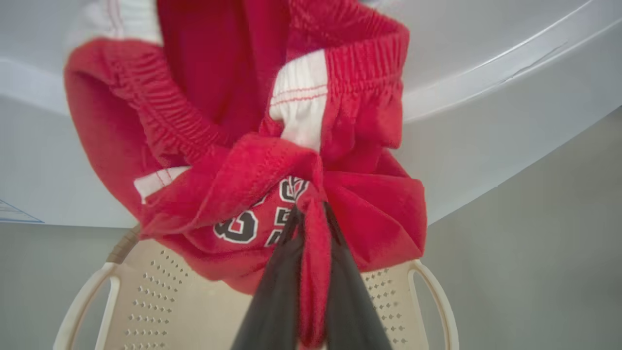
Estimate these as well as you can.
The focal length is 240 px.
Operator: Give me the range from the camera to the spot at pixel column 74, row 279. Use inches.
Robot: 11 inches
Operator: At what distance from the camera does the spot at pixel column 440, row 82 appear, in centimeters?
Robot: 15 centimeters
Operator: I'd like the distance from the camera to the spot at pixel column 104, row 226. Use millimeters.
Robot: 327 millimeters
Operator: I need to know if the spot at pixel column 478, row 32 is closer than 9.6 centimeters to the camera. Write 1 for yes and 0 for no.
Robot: 0
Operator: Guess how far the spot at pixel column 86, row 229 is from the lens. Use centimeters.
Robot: 32 centimeters
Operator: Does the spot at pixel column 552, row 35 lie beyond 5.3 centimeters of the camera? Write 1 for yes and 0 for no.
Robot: 1
